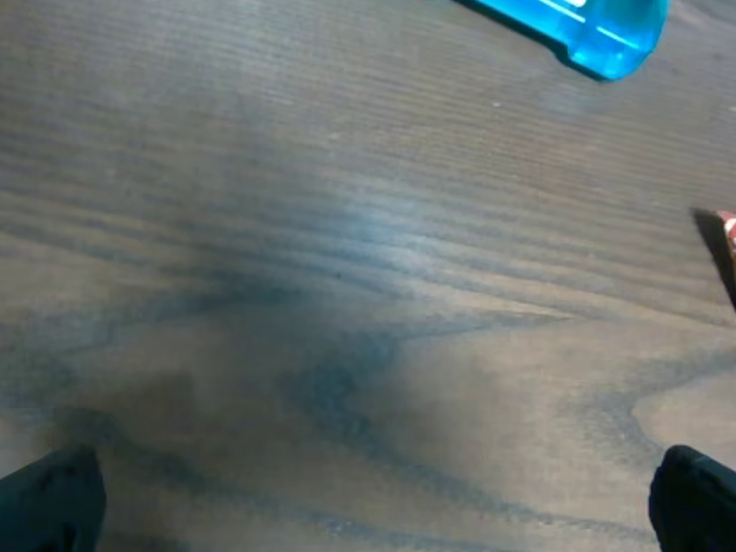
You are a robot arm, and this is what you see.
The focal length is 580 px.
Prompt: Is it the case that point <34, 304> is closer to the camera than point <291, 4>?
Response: yes

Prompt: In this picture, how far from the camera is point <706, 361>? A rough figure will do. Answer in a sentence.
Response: I'd estimate 234 millimetres.

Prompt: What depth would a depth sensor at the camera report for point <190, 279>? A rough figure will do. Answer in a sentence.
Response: The depth is 187 millimetres.

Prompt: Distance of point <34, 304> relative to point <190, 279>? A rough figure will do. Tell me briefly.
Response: Straight line: 45 millimetres.

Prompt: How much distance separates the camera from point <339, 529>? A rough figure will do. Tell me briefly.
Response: 172 millimetres or so.

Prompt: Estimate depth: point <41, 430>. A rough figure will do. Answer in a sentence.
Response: That's 160 millimetres.

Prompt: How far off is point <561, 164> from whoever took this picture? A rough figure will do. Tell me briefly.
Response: Around 250 millimetres.

